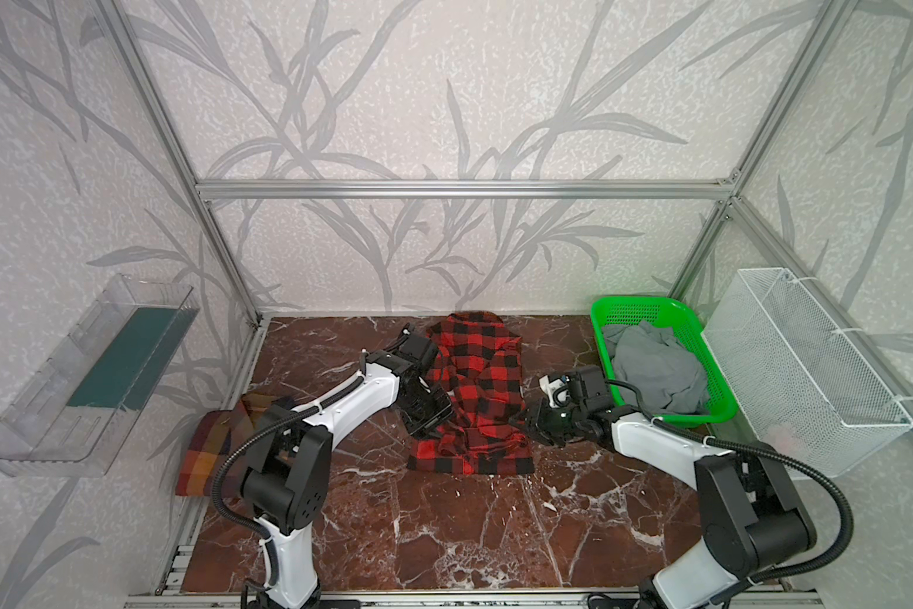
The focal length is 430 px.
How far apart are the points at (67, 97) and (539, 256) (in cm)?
98.1
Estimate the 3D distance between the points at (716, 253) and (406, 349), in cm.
83.8
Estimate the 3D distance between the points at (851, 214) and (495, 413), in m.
0.727
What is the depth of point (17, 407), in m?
0.579
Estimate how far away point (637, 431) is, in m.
0.631
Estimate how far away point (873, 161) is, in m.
0.688
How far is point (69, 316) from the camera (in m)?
0.672
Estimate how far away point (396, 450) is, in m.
0.978
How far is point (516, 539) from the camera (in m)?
0.855
